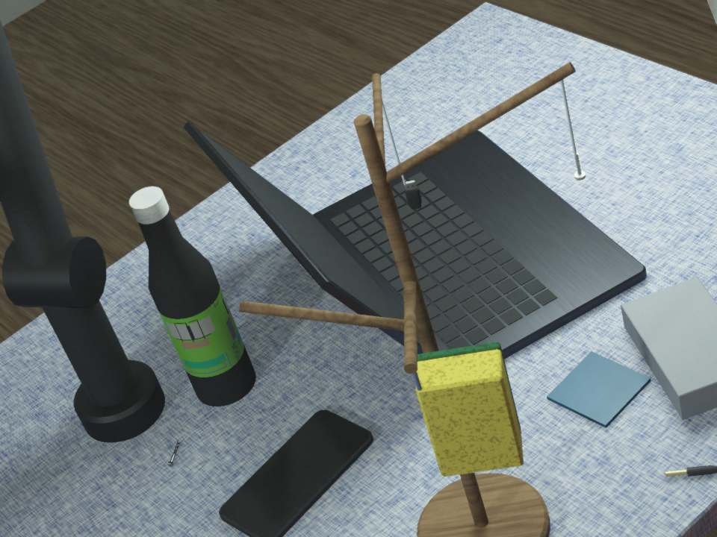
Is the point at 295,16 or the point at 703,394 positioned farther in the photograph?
the point at 295,16

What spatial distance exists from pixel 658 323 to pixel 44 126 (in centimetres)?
236.5

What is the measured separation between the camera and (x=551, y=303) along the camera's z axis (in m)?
1.353

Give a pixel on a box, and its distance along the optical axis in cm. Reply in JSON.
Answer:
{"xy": [678, 343], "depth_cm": 125.1}

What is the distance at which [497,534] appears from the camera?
1166 millimetres

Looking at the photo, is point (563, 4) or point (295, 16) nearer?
point (563, 4)

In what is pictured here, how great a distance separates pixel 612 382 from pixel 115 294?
21.78 inches

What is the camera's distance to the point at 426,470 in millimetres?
1253

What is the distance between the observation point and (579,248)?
4.596 ft

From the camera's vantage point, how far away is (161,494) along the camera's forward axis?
1.308 metres

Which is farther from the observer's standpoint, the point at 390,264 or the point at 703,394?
the point at 390,264

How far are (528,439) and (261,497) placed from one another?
23.6cm

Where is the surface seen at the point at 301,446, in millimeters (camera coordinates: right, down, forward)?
(-51, 158, 1299)

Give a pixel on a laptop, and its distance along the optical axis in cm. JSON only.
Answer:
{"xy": [461, 245], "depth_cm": 144.5}

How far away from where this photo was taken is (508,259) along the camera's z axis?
1.412 metres

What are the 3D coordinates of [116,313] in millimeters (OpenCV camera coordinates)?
(-251, 47, 1518)

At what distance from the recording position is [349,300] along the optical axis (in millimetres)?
1206

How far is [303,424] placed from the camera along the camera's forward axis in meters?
1.319

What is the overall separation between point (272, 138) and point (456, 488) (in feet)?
6.512
